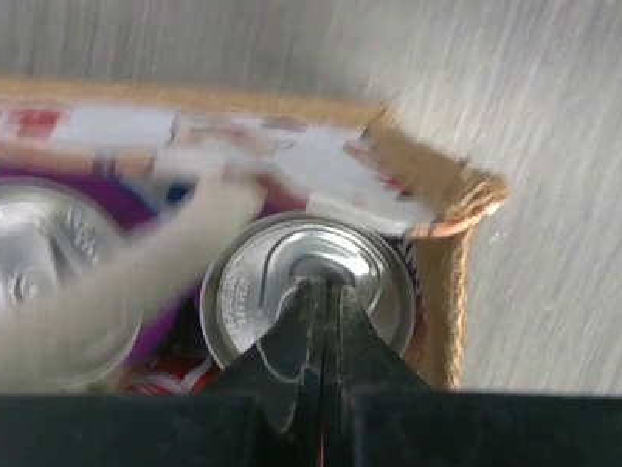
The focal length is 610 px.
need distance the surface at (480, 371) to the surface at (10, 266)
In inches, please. Roughly 8.4 inches
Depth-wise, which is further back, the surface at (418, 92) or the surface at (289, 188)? The surface at (418, 92)
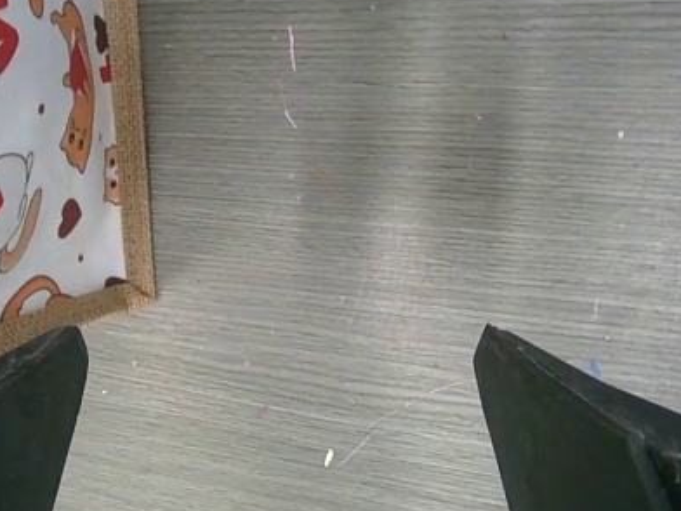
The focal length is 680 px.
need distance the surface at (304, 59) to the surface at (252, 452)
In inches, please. Roughly 6.7 inches
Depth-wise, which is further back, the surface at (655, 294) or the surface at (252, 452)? The surface at (252, 452)
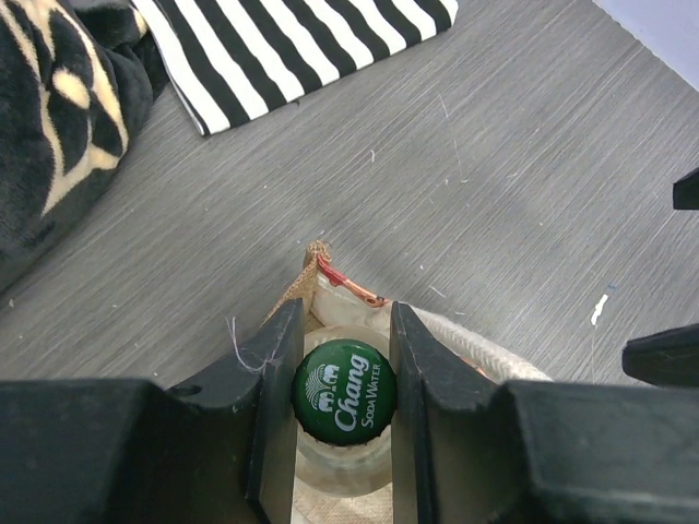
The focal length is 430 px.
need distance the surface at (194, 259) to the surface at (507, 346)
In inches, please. Roughly 10.7 inches
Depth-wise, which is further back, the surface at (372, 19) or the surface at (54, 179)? The surface at (372, 19)
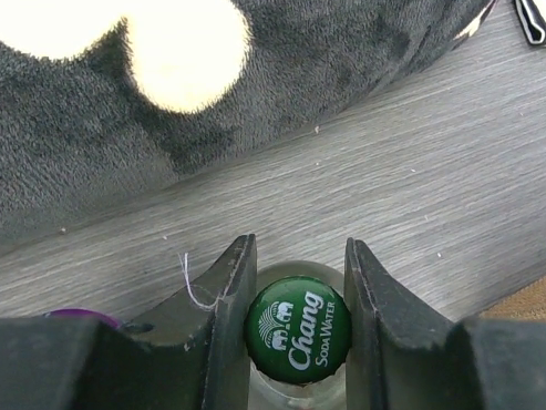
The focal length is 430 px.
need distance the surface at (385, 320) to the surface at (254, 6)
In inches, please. Roughly 4.5 inches
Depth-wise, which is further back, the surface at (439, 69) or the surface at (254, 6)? The surface at (439, 69)
